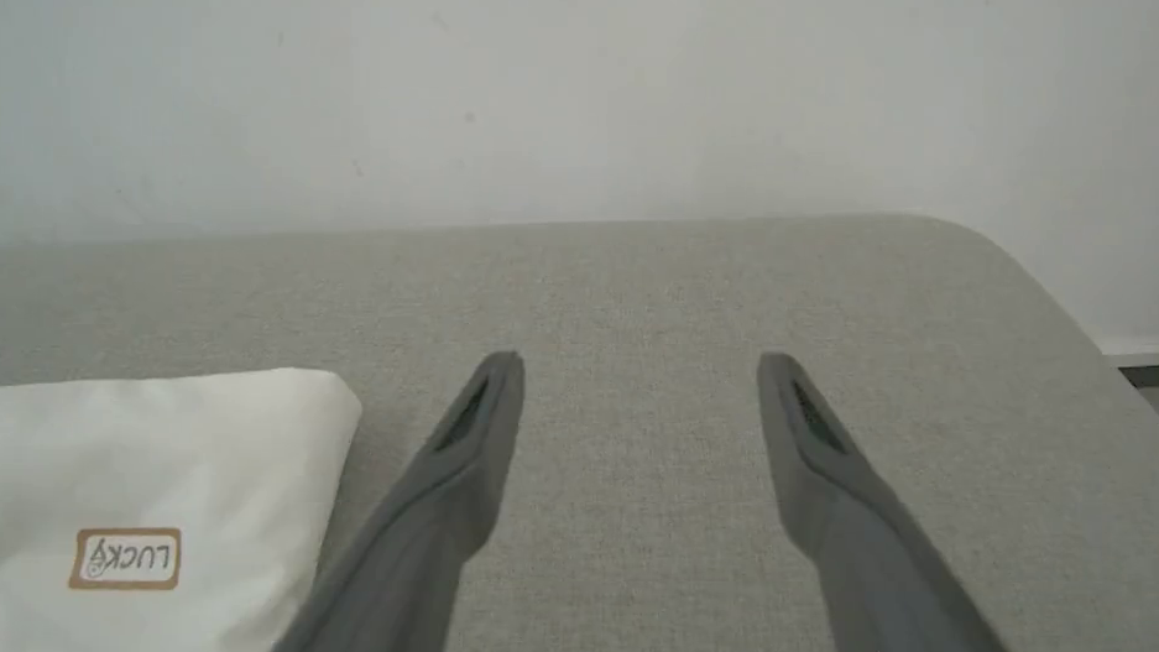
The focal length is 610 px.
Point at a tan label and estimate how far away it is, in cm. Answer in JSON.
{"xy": [128, 558], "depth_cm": 22.4}
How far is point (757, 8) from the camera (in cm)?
53.9
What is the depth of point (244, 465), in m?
0.239
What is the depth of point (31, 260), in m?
0.464
